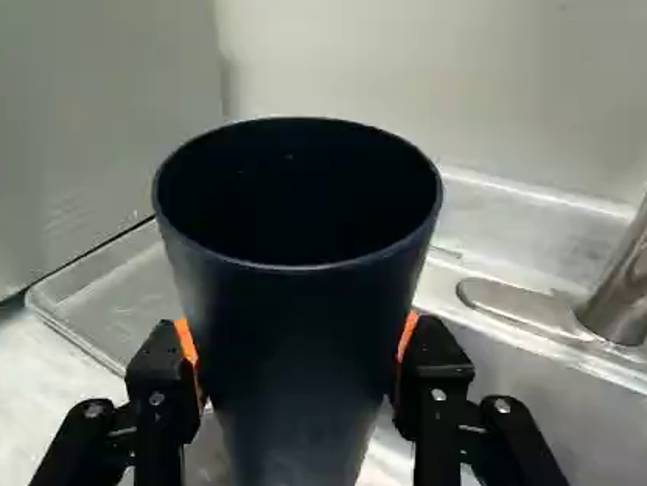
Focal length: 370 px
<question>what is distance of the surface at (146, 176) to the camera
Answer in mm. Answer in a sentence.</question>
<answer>Looking through the camera, the surface at (146, 176) is about 414 mm away.</answer>
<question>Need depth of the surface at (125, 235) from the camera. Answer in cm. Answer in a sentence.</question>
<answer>The range from the camera to the surface at (125, 235) is 41.1 cm.</answer>
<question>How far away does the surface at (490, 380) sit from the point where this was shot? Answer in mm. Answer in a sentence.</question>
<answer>In camera coordinates, the surface at (490, 380) has a depth of 388 mm.</answer>
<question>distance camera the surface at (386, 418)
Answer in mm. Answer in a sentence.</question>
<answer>The distance from the camera to the surface at (386, 418) is 464 mm.</answer>
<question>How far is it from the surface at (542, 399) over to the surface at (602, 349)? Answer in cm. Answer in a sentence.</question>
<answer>A string stretched from the surface at (542, 399) to the surface at (602, 349) would measure 7.1 cm.</answer>
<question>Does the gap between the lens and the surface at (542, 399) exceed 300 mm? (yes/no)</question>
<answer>yes</answer>
